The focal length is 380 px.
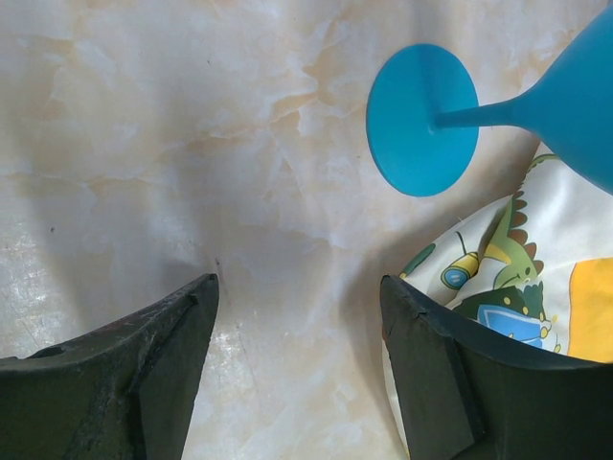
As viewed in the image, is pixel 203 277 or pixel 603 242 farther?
pixel 603 242

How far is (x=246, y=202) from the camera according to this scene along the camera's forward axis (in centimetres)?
15.4

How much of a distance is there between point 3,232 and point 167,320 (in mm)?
67

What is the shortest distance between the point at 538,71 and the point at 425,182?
0.112 metres

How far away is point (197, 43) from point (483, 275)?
0.162 meters

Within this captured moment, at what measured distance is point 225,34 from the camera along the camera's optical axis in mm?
140

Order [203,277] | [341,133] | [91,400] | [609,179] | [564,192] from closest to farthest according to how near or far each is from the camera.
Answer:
[91,400] < [609,179] < [203,277] < [341,133] < [564,192]

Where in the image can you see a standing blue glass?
(421, 120)

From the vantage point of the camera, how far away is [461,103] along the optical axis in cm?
19.7

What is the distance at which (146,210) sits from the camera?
136 mm

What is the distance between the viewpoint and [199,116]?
0.140 meters

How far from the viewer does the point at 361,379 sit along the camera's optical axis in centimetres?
19.7

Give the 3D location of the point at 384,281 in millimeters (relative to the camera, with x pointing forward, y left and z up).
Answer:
(142, -29, -18)

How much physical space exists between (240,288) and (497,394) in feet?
0.372

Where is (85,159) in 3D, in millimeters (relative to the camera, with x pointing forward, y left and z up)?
(125, 74, 25)

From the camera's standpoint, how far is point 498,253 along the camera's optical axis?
18.6cm

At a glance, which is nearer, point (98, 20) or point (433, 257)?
point (98, 20)

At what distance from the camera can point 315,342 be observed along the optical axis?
18.0cm
